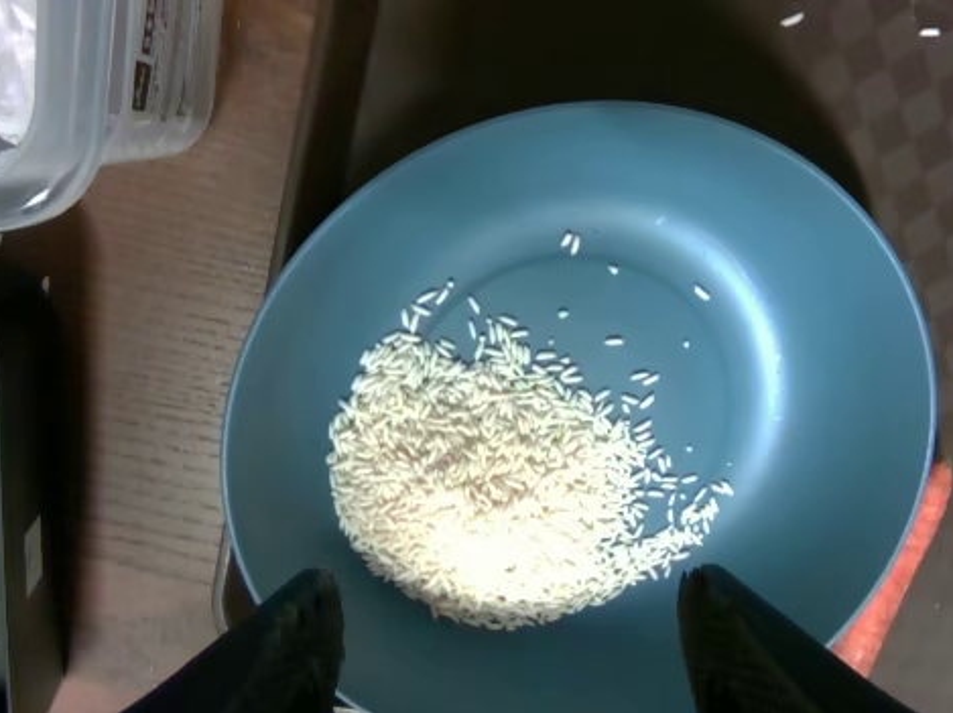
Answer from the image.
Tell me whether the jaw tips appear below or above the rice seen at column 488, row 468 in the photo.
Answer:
In the photo, the jaw tips are below the rice seen at column 488, row 468.
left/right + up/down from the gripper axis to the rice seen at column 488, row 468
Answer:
The in-plane displacement from the gripper axis to the rice seen at column 488, row 468 amounts to 0.7 cm to the left and 5.8 cm down.
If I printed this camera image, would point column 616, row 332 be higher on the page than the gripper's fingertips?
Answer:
Yes.
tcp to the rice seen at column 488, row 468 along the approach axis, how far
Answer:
Along the tool axis, the rice seen at column 488, row 468 sits beyond the tool tip by 11.6 cm.
